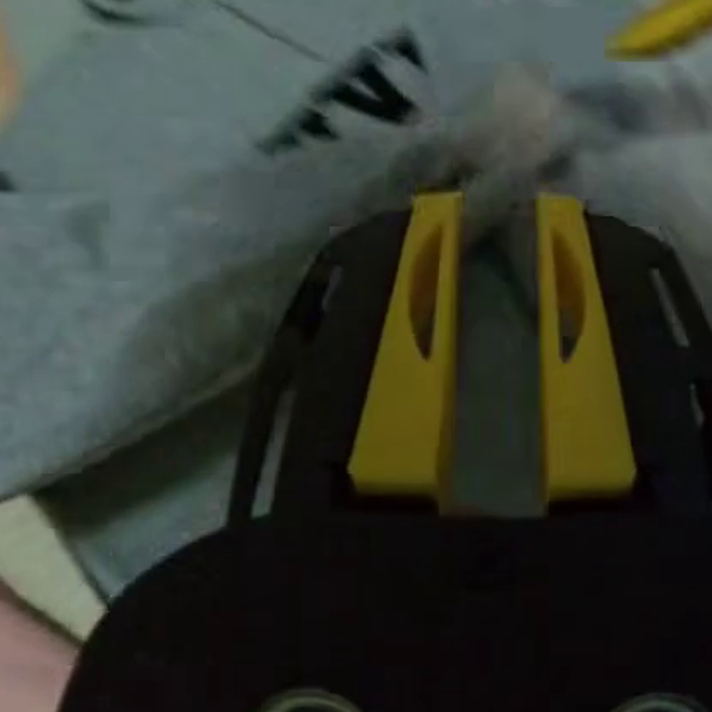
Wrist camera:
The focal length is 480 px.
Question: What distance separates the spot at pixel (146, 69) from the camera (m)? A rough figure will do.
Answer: roughly 0.40m

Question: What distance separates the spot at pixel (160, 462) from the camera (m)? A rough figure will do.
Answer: roughly 0.30m

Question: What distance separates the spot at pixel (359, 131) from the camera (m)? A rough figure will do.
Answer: roughly 0.33m

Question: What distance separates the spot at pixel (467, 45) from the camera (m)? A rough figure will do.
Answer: roughly 0.34m

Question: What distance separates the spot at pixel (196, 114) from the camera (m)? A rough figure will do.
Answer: roughly 0.37m

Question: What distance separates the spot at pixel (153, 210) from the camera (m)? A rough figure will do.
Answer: roughly 0.34m

